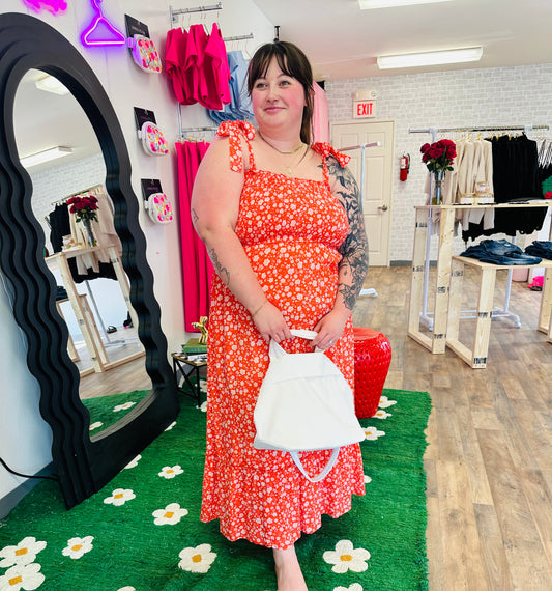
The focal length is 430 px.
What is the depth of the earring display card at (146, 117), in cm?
221.7
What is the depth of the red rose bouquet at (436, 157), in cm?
327.1
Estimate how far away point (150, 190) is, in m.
2.303
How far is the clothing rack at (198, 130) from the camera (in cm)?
268.4
